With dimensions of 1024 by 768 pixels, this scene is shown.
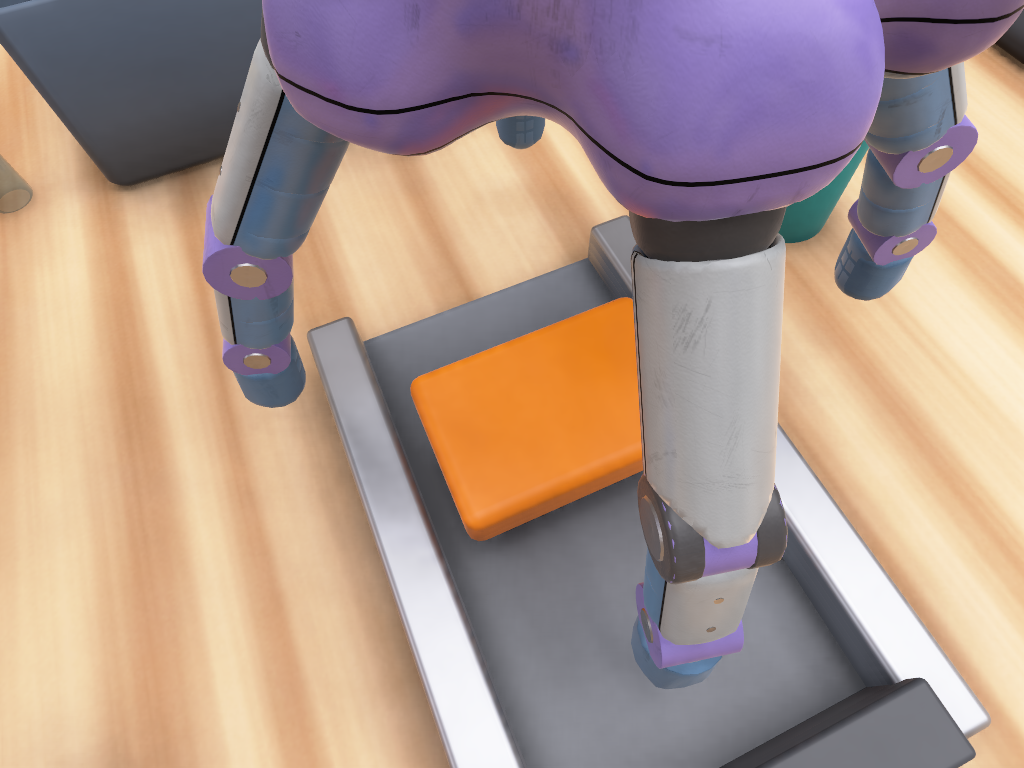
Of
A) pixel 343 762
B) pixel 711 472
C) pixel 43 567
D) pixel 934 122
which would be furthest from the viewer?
pixel 43 567

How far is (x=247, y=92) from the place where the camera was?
0.125 metres

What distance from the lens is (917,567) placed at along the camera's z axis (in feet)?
0.745

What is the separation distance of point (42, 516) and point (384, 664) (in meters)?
0.153

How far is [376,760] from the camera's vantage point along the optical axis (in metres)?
0.204

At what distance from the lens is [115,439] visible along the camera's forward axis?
0.263m

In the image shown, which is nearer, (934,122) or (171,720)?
(934,122)

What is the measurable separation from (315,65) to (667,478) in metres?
0.085

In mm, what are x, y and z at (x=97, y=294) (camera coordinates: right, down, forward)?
(-201, -43, 301)

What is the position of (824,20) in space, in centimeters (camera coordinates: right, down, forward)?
(3.4, -3.9, 6.7)

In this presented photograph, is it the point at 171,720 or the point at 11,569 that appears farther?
the point at 11,569

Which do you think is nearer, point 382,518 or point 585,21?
point 585,21

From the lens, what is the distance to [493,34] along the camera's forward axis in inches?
3.01

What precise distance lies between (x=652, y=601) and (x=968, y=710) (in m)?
0.119

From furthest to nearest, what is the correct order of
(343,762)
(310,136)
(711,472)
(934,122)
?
(343,762), (934,122), (310,136), (711,472)

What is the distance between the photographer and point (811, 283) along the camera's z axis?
0.950ft

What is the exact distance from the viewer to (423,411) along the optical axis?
211 mm

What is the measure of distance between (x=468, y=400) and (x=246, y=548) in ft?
0.355

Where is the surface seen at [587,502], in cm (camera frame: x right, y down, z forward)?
(2.9, 4.5, 23.5)

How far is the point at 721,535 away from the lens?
11.0 cm

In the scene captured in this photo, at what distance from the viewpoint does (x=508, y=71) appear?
0.268 ft

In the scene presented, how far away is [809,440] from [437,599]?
0.161 metres

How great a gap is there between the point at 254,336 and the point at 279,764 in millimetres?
141
